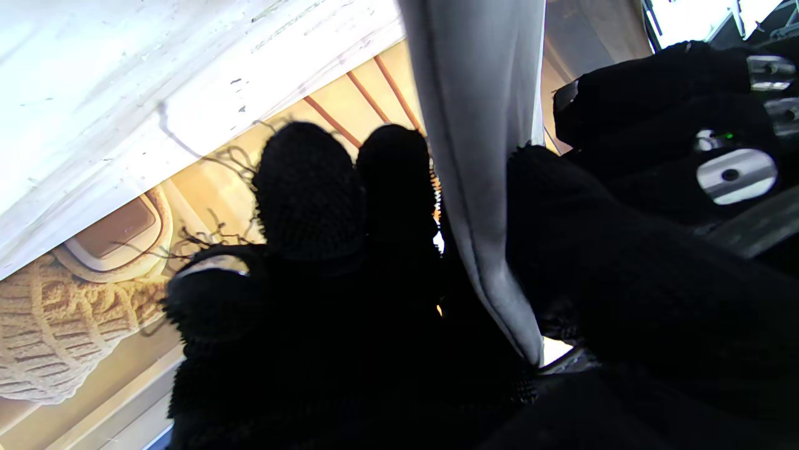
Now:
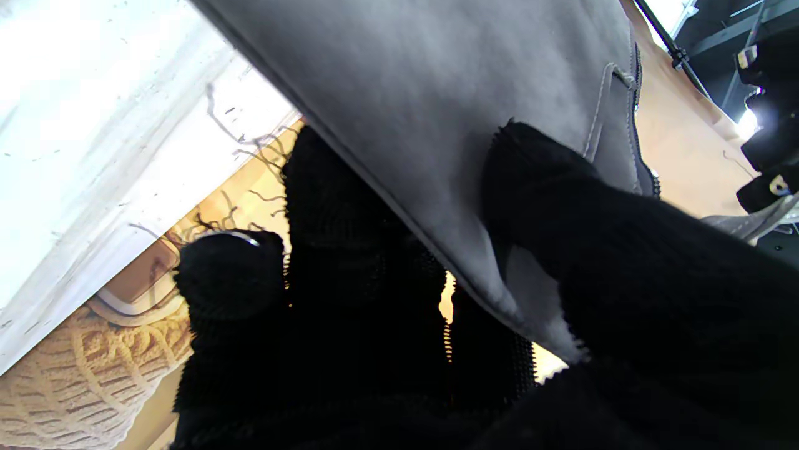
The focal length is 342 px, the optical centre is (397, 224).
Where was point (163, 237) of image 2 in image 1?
[144, 196]
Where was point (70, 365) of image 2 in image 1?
[26, 313]
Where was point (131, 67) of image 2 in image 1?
[143, 25]
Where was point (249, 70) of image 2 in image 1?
[263, 45]
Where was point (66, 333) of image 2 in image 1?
[26, 279]
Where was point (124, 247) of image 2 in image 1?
[101, 200]
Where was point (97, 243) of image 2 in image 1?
[74, 194]
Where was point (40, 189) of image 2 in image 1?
[25, 133]
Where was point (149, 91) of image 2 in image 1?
[157, 51]
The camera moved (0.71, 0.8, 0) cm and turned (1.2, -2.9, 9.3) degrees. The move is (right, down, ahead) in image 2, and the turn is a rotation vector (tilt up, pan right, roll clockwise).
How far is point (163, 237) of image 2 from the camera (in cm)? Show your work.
Same point in image 1: (144, 196)
Lens distortion: small
Without the rotation = (144, 196) rotated by (-1.2, 2.9, -9.3) degrees = (169, 242)
Parallax in x = 169 - 163 = 6 px, too small to triangulate
Depth: about 47.0 cm
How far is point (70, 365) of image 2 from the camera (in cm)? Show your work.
Same point in image 1: (26, 313)
Lens distortion: too large to triangulate
Depth: about 41.3 cm
